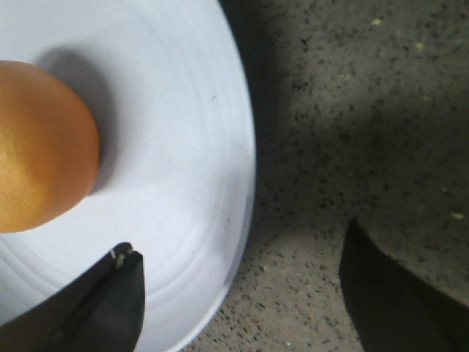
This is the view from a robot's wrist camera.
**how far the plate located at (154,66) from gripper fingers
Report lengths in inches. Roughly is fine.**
Roughly 4 in.

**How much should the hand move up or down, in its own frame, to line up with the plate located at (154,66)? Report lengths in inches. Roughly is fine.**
Up: 2 in.

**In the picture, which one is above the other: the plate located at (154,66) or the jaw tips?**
The plate located at (154,66).

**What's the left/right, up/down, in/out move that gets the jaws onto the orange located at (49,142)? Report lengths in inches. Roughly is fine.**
Left: 3 in, then up: 1 in, then forward: 1 in.

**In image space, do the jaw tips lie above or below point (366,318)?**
Above.

